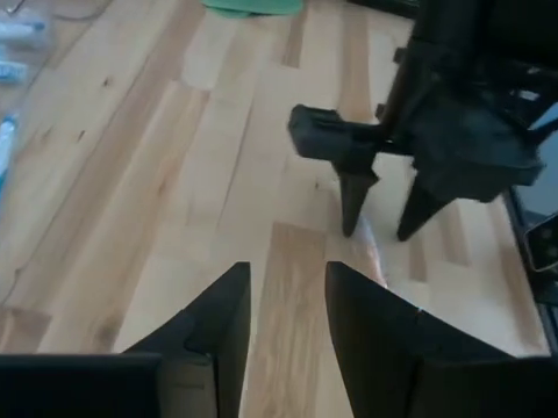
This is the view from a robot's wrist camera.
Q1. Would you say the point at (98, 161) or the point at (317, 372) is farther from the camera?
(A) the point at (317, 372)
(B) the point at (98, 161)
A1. B

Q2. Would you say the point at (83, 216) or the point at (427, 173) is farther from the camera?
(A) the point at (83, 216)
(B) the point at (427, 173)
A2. A

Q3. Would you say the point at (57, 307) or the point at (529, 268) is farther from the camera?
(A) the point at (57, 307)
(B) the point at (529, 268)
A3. B

